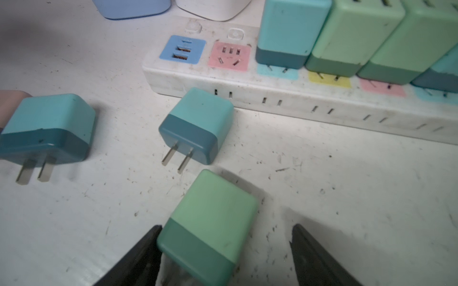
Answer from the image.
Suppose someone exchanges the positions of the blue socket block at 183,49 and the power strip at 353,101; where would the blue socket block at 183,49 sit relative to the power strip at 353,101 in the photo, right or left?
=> right
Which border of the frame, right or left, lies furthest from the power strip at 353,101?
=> left
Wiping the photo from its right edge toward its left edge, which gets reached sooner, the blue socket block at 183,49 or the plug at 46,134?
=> the blue socket block
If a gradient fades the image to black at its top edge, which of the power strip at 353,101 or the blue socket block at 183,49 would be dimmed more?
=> the blue socket block
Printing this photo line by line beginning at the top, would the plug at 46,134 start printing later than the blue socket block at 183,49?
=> yes
